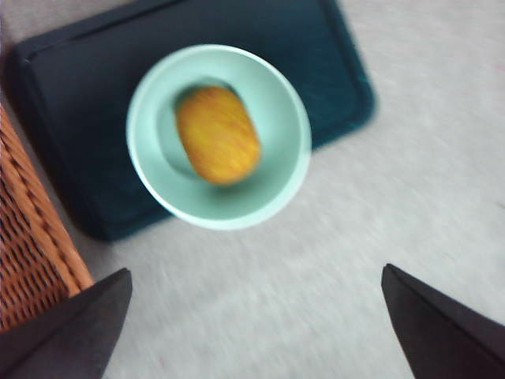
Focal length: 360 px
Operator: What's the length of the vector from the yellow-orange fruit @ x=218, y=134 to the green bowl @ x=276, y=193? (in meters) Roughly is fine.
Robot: 0.06m.
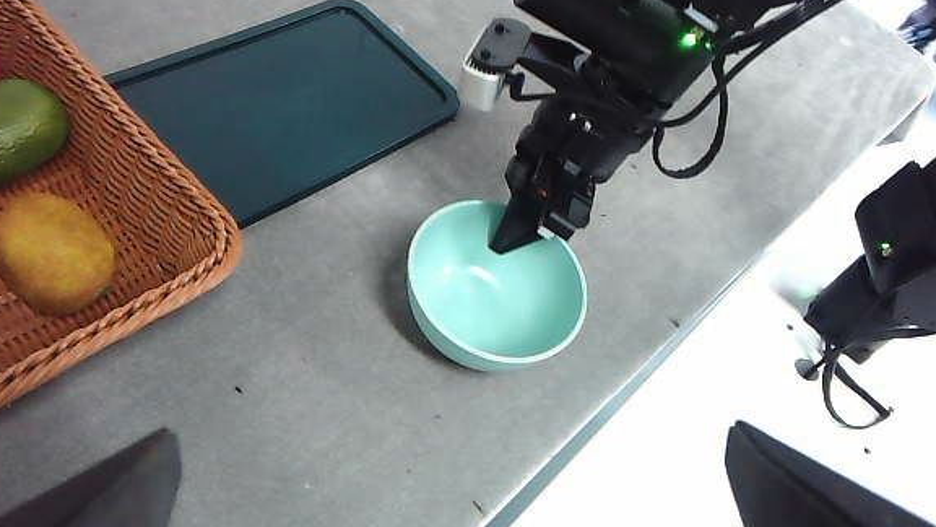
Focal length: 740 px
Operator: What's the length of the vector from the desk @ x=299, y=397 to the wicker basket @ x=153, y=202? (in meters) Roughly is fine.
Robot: 0.15m.
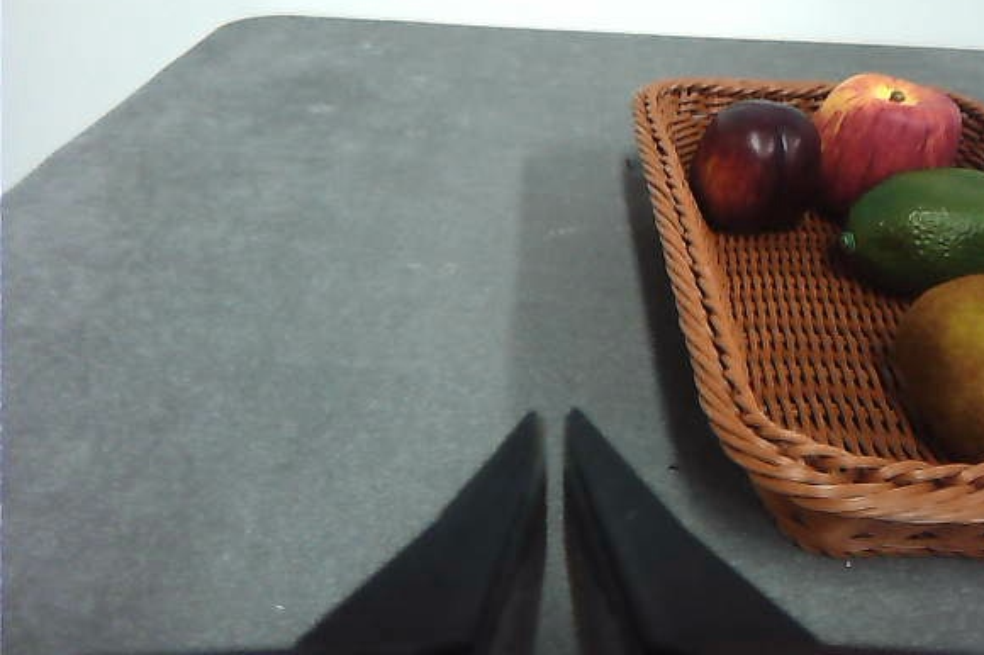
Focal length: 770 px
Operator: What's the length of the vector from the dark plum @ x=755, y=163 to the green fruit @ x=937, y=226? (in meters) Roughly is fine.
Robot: 0.08m.
